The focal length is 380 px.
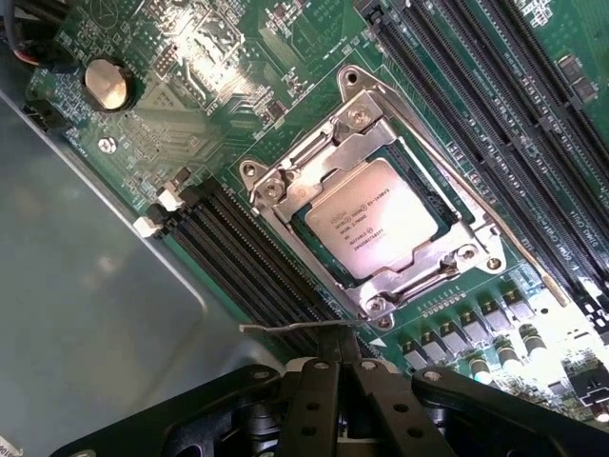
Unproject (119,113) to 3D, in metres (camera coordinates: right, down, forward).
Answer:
(-0.082, -0.053, 0.164)

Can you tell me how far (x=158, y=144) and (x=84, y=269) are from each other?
0.06 metres

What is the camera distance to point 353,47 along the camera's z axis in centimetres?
13.3

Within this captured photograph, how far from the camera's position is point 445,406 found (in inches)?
3.71

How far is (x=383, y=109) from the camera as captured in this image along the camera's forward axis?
136 mm

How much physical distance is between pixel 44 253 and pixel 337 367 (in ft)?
0.39

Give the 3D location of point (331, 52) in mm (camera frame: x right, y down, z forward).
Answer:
(10, -65, 135)

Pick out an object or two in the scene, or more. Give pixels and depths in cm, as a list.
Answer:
- single cpu cover (314, 179): 14.7 cm

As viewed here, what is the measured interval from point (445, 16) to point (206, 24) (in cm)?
8.6

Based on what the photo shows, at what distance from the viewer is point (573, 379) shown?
167 millimetres

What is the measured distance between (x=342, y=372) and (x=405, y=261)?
0.06m

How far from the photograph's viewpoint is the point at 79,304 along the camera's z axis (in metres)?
0.14

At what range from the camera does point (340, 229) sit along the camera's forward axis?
0.15 meters

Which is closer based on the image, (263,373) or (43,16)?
(263,373)

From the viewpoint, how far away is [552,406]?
176 millimetres

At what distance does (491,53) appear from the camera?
0.12 m

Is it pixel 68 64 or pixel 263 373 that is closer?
pixel 263 373
